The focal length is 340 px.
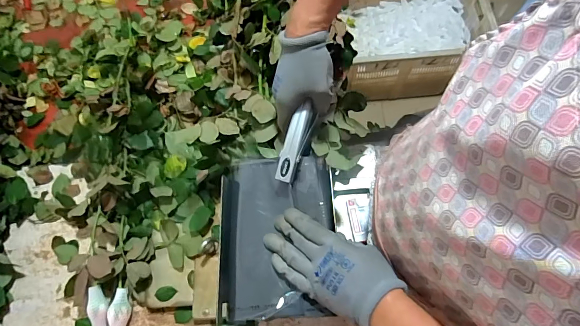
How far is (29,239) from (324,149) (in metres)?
0.570

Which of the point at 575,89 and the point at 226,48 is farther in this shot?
the point at 226,48

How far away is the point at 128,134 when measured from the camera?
2.153 ft

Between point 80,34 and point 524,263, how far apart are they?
939 mm

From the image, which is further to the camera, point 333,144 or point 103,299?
point 103,299

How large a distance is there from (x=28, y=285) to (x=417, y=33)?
1549mm

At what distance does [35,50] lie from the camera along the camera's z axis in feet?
2.671

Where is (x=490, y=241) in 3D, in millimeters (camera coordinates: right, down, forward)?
(144, 56, 239)

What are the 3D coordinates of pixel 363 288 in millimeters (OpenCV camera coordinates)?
(80, 137, 369)

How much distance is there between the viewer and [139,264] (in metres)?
0.581

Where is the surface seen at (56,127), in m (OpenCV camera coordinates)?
(-0.473, -0.073, 0.709)

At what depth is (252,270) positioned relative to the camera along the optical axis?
44.8 cm

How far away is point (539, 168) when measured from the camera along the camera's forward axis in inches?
7.60

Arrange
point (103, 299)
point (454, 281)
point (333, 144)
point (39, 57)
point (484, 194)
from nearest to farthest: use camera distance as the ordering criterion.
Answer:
point (484, 194), point (454, 281), point (333, 144), point (103, 299), point (39, 57)

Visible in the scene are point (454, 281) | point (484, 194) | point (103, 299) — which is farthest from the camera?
point (103, 299)

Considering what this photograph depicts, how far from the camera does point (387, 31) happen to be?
1.516 metres

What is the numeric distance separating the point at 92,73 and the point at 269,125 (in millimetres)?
493

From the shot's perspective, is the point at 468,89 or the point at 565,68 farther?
the point at 468,89

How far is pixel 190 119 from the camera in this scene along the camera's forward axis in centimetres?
69.1

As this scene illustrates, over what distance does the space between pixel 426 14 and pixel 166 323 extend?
1566mm

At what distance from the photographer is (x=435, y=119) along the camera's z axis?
1.043 ft

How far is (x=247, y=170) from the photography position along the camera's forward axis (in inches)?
19.28

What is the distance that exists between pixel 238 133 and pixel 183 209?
0.638ft
